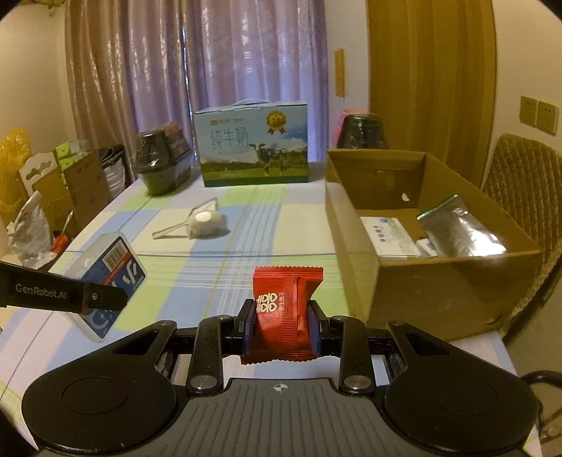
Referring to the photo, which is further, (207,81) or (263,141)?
(207,81)

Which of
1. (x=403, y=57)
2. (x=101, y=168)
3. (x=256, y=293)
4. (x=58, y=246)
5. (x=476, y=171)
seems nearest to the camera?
(x=256, y=293)

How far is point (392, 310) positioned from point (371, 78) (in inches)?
27.49

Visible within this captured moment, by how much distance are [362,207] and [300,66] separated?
1.162 m

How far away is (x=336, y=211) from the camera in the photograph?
1.217 ft

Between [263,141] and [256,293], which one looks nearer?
[256,293]

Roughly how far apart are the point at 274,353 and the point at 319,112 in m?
1.520

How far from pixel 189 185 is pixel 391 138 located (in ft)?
2.050

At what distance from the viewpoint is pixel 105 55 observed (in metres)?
1.113

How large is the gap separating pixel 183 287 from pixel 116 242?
196mm

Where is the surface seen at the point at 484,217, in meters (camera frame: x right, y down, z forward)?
(0.288, -0.035, 0.287)

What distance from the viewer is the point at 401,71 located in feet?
1.975

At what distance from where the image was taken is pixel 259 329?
0.418 feet

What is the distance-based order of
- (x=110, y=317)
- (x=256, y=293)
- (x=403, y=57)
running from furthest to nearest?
(x=403, y=57)
(x=110, y=317)
(x=256, y=293)

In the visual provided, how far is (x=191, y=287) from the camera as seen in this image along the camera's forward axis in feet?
1.219

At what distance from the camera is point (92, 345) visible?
0.900ft

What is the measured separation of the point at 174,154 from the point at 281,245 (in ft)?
1.316

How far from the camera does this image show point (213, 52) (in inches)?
47.38

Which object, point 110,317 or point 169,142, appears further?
point 169,142

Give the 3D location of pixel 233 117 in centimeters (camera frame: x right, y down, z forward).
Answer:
(-10.9, -29.3, 55.9)

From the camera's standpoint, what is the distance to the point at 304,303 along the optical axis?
0.442 feet

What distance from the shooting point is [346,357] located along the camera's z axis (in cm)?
6.9

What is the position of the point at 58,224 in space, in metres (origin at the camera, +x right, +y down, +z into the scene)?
(-1.102, -0.092, 0.963)
